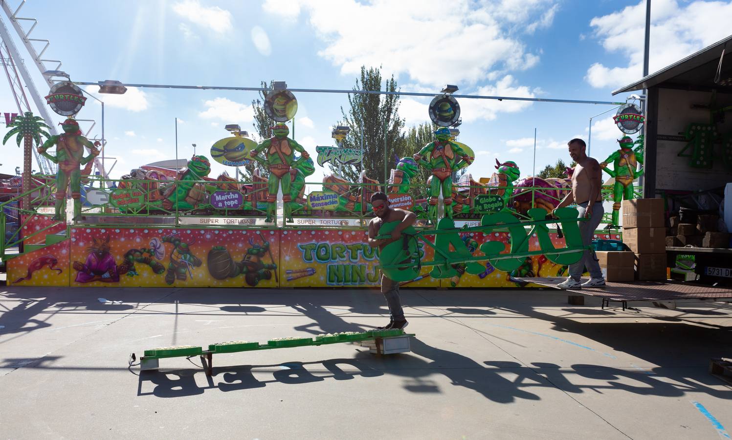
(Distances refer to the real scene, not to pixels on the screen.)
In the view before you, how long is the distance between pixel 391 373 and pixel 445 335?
76.8 inches

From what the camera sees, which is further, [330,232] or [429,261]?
[330,232]

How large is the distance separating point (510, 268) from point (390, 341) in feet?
5.58

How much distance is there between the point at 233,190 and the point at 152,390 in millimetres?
11447

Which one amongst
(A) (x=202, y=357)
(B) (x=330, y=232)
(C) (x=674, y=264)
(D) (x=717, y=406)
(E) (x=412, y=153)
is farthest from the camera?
(E) (x=412, y=153)

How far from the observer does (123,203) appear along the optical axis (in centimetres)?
1284

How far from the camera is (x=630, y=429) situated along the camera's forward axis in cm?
335

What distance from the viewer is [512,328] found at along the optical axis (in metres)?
6.90

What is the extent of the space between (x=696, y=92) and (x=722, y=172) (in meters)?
1.48

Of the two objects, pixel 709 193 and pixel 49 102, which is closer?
pixel 709 193

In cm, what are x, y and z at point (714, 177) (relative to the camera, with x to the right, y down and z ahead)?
(599, -73, 747)

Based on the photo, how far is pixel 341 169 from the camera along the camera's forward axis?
19.6m

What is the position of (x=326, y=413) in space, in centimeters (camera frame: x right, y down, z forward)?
(-33, 159, 358)

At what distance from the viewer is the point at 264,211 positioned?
12812 mm

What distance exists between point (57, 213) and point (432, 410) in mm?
11125

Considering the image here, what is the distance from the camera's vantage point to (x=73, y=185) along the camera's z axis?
36.2ft

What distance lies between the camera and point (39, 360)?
4.84 meters

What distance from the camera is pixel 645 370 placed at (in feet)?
15.9

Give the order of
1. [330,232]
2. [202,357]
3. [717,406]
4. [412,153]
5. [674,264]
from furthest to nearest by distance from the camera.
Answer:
1. [412,153]
2. [330,232]
3. [674,264]
4. [202,357]
5. [717,406]

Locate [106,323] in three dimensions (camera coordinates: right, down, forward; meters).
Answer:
(-4.05, 1.62, 6.78)

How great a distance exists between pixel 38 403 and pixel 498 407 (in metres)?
3.91

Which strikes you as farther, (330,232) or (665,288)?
(330,232)

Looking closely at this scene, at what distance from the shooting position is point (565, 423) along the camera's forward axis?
3.44 meters
